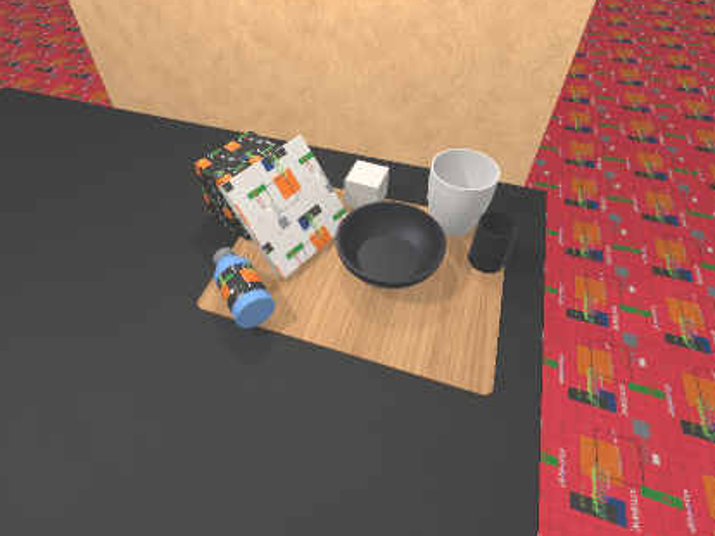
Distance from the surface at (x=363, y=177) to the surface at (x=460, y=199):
15.7 cm
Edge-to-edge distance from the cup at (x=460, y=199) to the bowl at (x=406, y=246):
1.1 cm
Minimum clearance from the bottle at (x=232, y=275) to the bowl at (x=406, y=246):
10.2 cm
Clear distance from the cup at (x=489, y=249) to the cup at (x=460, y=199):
1.2 cm
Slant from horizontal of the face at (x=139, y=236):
0 deg
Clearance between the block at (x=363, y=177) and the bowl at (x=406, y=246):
2.1 cm
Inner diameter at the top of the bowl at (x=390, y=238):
14.1 cm
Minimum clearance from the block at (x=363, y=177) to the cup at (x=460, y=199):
7.0 cm
